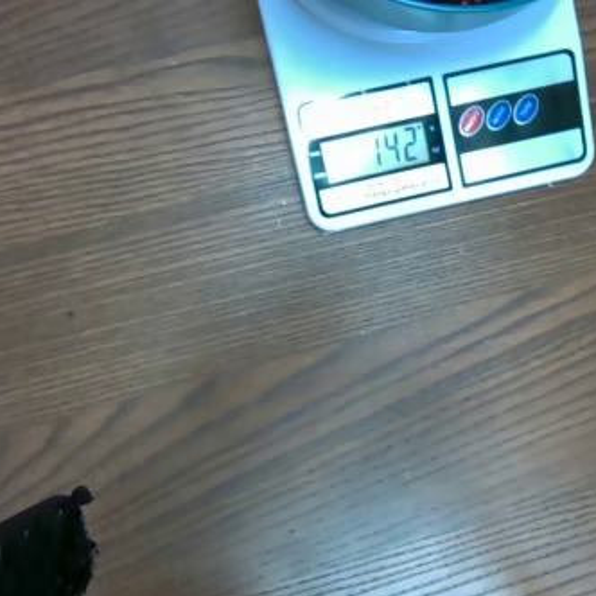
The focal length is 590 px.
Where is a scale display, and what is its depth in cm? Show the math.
Position in the image: (392, 149)
Endpoints: (323, 164), (427, 141)
Apparent span = √((427 - 323)² + (164 - 141)²) = 107 px
Real span ≈ 5.3 cm
Depth = focal length · real span / apparent span = 590 · 5.3 / 107 = 29.2 cm
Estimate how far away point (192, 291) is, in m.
0.305
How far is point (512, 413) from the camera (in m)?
0.328
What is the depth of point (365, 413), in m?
0.320
